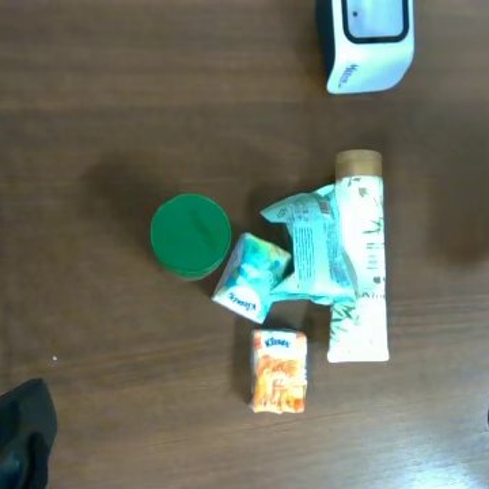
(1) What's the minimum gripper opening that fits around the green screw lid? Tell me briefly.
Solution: 6.4 centimeters wide.
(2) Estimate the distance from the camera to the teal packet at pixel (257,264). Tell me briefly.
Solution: About 41.9 centimeters.
